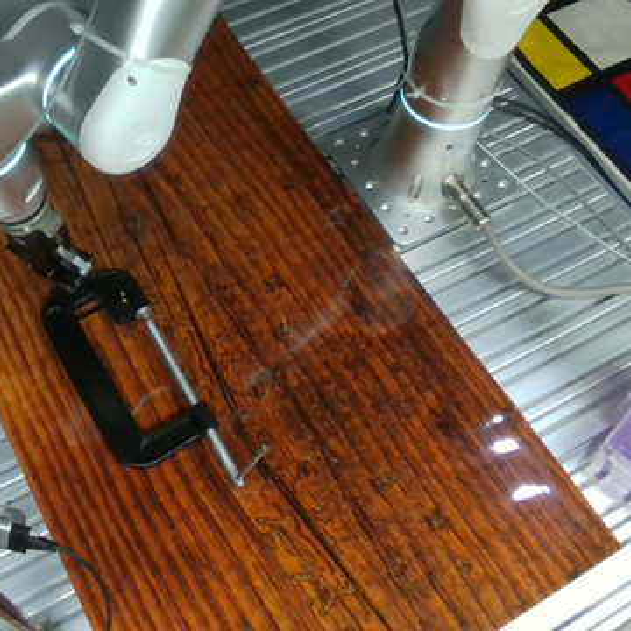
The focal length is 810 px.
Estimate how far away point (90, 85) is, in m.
0.712
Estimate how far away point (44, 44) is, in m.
0.735
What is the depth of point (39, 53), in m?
0.730
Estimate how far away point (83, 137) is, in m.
0.723
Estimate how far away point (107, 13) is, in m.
0.692
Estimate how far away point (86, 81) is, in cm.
71.4
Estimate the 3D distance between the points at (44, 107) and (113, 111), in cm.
8.7
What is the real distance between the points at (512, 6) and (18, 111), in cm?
55.5
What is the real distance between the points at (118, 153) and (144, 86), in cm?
6.6
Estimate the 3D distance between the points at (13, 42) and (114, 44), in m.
0.108
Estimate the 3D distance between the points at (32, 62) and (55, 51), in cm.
2.3
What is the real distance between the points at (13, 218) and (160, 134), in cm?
21.8
